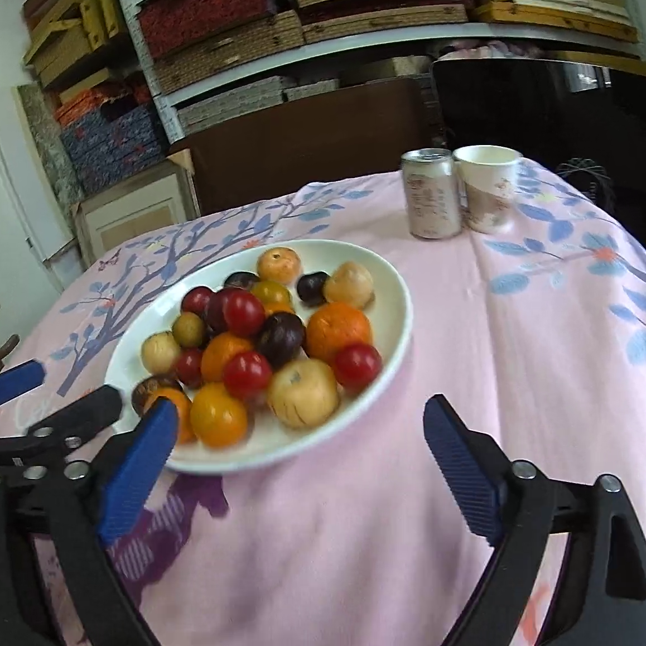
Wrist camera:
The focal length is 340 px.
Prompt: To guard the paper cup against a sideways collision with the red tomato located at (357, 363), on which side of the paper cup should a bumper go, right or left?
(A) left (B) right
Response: (A)

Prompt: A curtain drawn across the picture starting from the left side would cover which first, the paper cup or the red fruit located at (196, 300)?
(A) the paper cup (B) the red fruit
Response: (B)

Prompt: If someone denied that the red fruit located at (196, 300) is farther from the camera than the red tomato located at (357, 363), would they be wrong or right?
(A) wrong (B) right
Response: (A)

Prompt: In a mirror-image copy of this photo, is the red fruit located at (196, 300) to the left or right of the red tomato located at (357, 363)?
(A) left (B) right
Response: (B)

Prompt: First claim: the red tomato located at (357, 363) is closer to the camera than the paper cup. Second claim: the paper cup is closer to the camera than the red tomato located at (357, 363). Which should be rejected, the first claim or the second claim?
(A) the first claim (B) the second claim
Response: (B)

